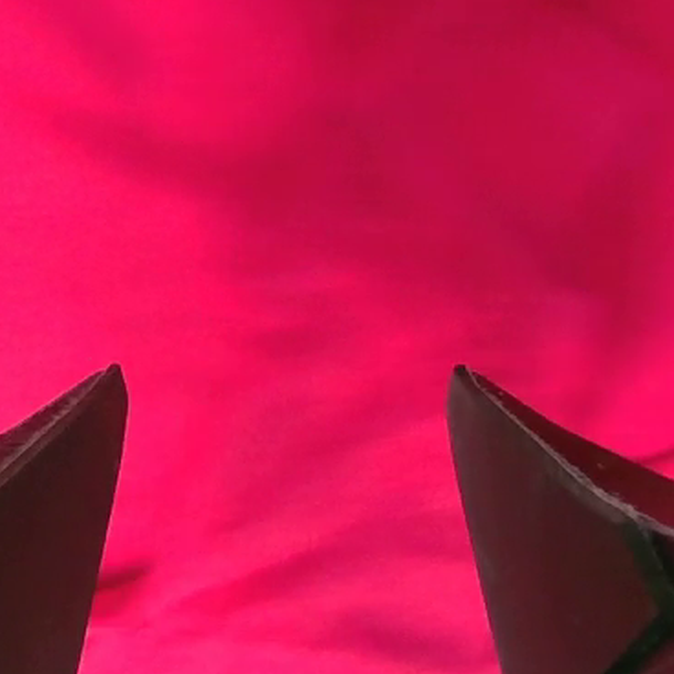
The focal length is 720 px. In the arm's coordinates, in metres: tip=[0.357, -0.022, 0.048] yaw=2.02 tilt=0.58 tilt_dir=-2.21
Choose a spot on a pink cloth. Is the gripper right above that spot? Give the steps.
Pink cloth: at (286, 132)
Going straight down, the gripper lands at: (325, 325)
Gap right in the image ≈ -0.009 m
Gap up in the image ≈ 0.048 m
Image right, in the arm's axes = (cos(yaw), sin(yaw)) = (cos(2.02), sin(2.02)) = (-0.434, 0.901)
Image up, in the arm's axes = (-sin(yaw), cos(yaw)) = (-0.901, -0.434)
Move = gap right * image right + gap up * image up = -0.009 * (-0.434, 0.901) + 0.048 * (-0.901, -0.434) = (-0.039, -0.029) m
Goal = tip + move = (0.357, -0.022) + (-0.039, -0.029) = (0.318, -0.051) m
Length of the move = sqrt((-0.039)^2 + (-0.029)^2) = 0.049 m
Lined up (within 0.02 m)? 0.049 >= 0.02, so no
